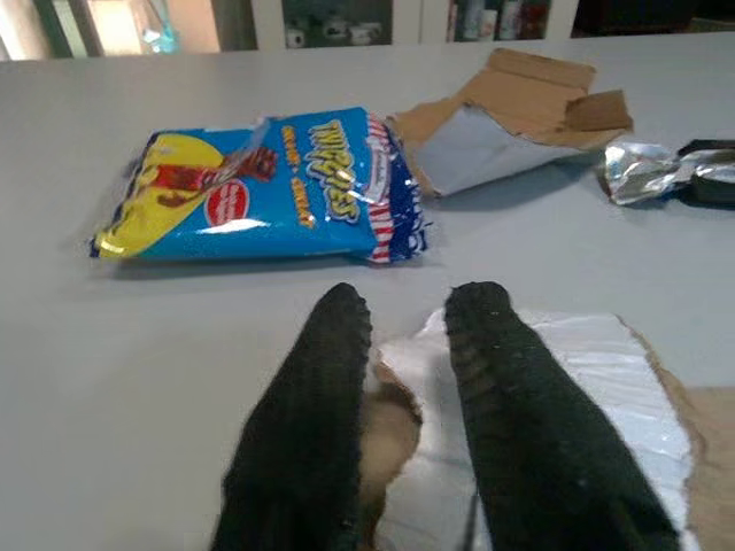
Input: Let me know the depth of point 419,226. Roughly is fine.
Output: Somewhere near 20 centimeters.
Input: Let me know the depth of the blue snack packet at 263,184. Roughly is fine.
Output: Somewhere near 21 centimeters.
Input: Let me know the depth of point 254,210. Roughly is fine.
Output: Somewhere near 20 centimeters.
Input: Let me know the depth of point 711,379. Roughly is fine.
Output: Somewhere near 16 centimeters.
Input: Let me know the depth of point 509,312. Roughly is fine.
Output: Somewhere near 9 centimeters.
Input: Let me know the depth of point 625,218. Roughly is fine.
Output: Somewhere near 25 centimeters.
